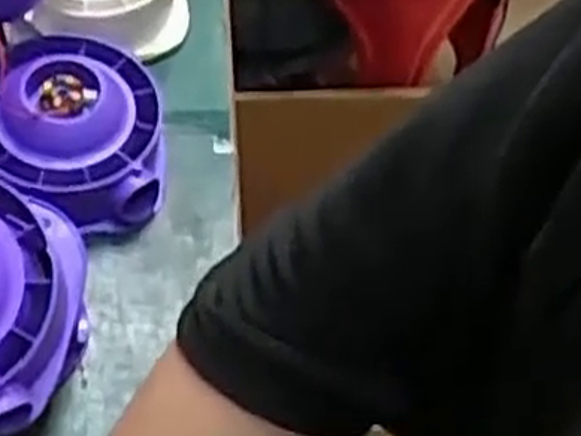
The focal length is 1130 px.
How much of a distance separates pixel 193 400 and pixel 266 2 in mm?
936

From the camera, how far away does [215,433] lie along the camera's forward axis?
42.8cm

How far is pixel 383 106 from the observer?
140.7 cm

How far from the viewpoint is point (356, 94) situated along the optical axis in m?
1.371

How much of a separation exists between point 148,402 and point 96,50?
1.173 ft

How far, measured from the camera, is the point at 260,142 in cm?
139.8

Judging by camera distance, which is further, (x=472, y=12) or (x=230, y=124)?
(x=472, y=12)

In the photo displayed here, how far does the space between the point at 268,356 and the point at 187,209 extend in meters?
0.333

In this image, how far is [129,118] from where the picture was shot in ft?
2.330

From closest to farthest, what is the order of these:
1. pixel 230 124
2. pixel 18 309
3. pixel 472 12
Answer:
pixel 18 309
pixel 230 124
pixel 472 12

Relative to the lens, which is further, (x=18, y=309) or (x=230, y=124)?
(x=230, y=124)

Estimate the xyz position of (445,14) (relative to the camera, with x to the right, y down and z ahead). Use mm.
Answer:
(182, -244, 1388)

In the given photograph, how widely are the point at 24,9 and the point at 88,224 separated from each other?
0.151 meters

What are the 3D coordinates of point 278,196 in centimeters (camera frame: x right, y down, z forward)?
(-1.7, -2.8, 145.6)

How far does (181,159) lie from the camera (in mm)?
754

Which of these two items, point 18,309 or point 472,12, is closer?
point 18,309

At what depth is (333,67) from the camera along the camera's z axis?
5.005 feet

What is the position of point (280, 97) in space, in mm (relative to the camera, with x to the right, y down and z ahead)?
(-13, -143, 1355)

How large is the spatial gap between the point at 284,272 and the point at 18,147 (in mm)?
338

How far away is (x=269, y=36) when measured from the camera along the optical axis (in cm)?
139.8

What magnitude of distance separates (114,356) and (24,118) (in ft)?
0.505

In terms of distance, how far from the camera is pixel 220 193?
75.0 cm

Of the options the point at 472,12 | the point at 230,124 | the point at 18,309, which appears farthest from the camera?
the point at 472,12
